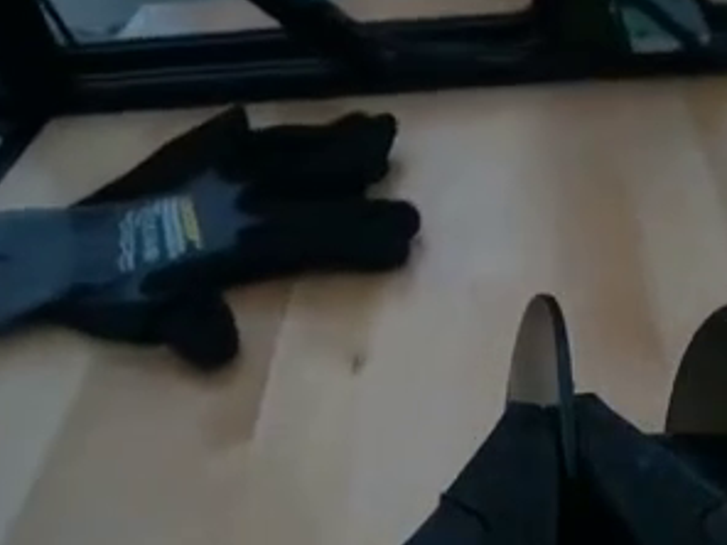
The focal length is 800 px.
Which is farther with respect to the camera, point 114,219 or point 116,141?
point 116,141

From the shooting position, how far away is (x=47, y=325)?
16.00 inches

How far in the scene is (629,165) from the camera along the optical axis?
430mm

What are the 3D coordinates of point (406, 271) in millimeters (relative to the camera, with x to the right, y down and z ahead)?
(22, 0, 394)

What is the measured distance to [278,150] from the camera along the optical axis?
1.409ft

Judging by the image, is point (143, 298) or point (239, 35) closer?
point (143, 298)

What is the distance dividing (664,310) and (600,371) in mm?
48

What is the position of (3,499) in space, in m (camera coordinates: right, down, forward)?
(-0.136, 0.088, 0.329)

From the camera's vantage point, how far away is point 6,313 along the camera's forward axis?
396 mm

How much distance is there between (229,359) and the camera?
1.198 ft

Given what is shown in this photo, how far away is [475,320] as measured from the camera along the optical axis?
14.12 inches

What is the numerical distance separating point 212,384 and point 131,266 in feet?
0.269

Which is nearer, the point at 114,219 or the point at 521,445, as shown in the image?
the point at 521,445

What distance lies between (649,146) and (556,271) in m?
0.119

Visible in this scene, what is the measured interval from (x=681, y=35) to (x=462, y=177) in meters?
0.182

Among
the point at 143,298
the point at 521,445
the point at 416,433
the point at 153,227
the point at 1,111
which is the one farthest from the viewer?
the point at 1,111

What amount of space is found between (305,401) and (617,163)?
22.0 cm

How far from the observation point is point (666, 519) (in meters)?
0.067

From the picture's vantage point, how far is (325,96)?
0.536 m

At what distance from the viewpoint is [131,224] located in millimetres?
426

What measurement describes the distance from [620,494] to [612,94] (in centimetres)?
45.7

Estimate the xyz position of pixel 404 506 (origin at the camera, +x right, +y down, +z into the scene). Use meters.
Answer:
(0.015, 0.086, 0.292)

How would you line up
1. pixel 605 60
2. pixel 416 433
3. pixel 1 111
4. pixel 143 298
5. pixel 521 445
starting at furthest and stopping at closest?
pixel 1 111
pixel 605 60
pixel 143 298
pixel 416 433
pixel 521 445
